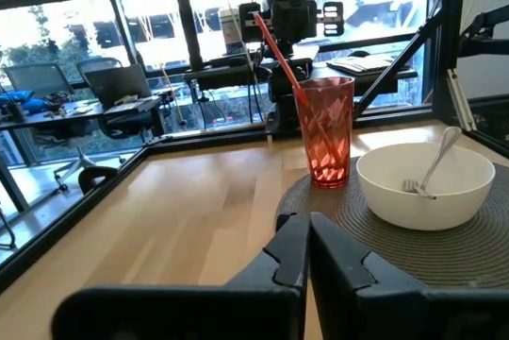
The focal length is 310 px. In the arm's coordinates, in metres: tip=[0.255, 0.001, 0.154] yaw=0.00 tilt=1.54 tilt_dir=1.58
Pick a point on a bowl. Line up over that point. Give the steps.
Bowl: pixel (393, 163)
Spot straight below the gripper: below the picture
Offset right in the picture ≈ 0.134 m
Offset up in the picture ≈ 0.304 m
Picture right, in the arm's axes = (cos(yaw), sin(yaw)) = (cos(0.00), sin(0.00)) = (1.000, 0.000)
Picture up, in the arm's axes = (-sin(yaw), cos(yaw)) = (0.000, 1.000)
Move = offset right · picture right + offset up · picture up = 0.134 · (1.000, 0.000) + 0.304 · (0.000, 1.000) = (0.134, 0.304) m
Goal = tip + move = (0.255, 0.001) + (0.134, 0.304) = (0.389, 0.305) m
Length of the move = √(0.134² + 0.304²) = 0.332 m
Lined up before moving (within 0.02 m)? 0.332 ≥ 0.02, so no
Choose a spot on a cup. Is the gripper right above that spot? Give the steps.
Cup: pixel (324, 113)
Spot straight below the gripper: below the picture
Offset right in the picture ≈ 0.047 m
Offset up in the picture ≈ 0.335 m
Picture right, in the arm's axes = (cos(yaw), sin(yaw)) = (cos(0.00), sin(0.00)) = (1.000, 0.000)
Picture up, in the arm's axes = (-sin(yaw), cos(yaw)) = (0.000, 1.000)
Move = offset right · picture right + offset up · picture up = 0.047 · (1.000, 0.000) + 0.335 · (0.000, 1.000) = (0.047, 0.335) m
Goal = tip + move = (0.255, 0.001) + (0.047, 0.335) = (0.302, 0.336) m
Length of the move = √(0.047² + 0.335²) = 0.338 m
Lined up (within 0.02 m)? 0.338 ≥ 0.02, so no
